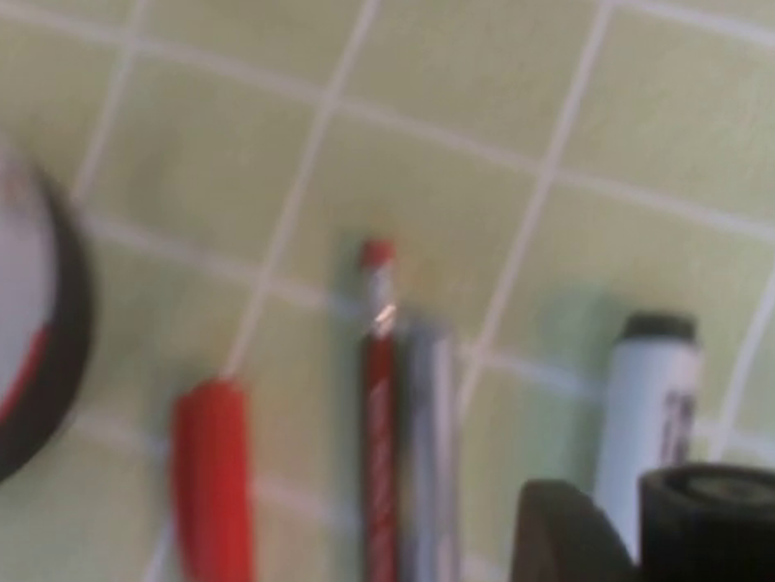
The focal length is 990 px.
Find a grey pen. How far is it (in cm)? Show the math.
Pixel: (431, 572)
Edge pixels: (401, 536), (457, 534)
Size in the image = sqrt((457 - 401)^2 + (536 - 534)^2) = 56 px
Actual size: about 1.1 cm
Depth = focal length * actual size / size in the image = 990 * 1.1 / 56 = 19.4 cm
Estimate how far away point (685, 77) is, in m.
0.204
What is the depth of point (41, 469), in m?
0.209
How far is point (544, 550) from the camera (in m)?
0.099
